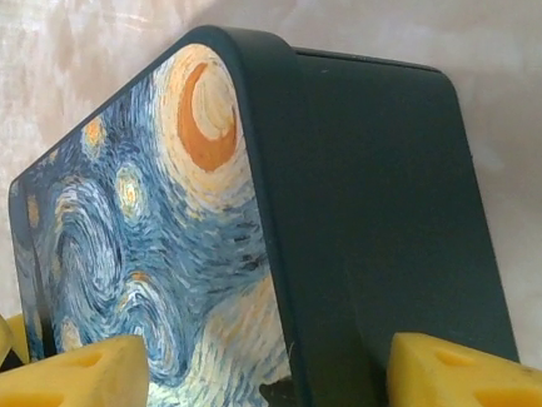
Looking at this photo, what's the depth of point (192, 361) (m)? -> 0.104
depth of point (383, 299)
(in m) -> 0.096
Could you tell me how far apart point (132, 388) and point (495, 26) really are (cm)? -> 11.8
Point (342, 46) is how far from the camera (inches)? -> 6.3
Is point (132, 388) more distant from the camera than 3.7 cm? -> yes
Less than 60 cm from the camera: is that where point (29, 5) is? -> yes
